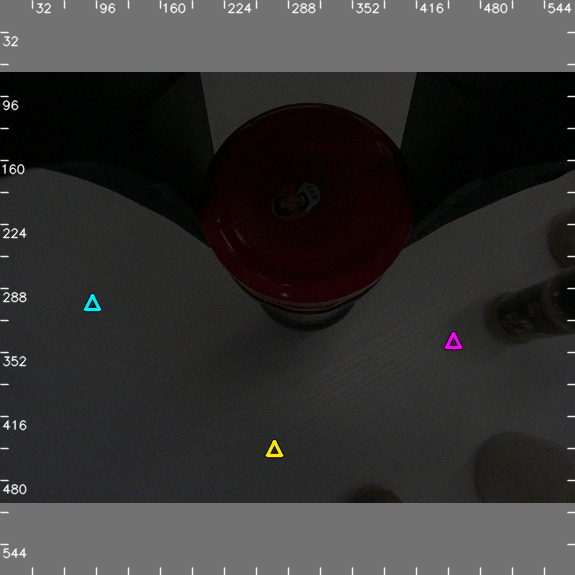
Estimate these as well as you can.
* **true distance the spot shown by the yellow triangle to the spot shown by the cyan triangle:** 18.4 cm
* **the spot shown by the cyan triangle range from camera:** 28.2 cm
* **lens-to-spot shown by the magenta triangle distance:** 26.9 cm
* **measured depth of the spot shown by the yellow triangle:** 25.1 cm
